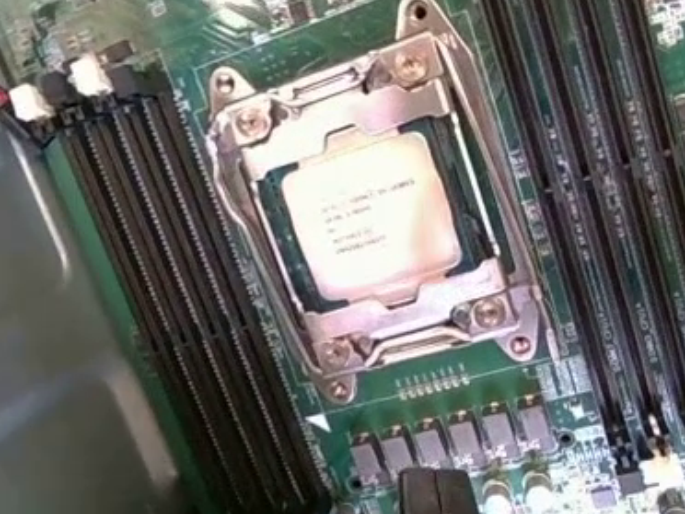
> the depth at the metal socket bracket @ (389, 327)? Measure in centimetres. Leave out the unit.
20.7
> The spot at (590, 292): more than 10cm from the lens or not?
Yes.
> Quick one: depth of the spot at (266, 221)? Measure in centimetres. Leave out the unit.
20.9
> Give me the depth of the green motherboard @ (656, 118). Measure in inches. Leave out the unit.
7.1
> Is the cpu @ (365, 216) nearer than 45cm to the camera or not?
Yes.
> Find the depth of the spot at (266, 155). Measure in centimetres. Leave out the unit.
20.3
